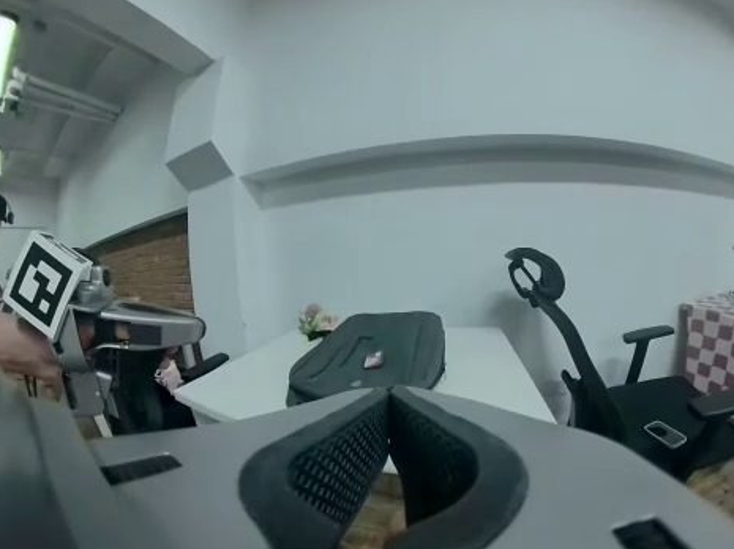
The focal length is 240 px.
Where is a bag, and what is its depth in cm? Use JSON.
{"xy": [408, 338], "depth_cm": 60.5}
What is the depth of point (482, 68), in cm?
78.5
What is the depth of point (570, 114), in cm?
74.1
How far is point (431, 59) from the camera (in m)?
0.81
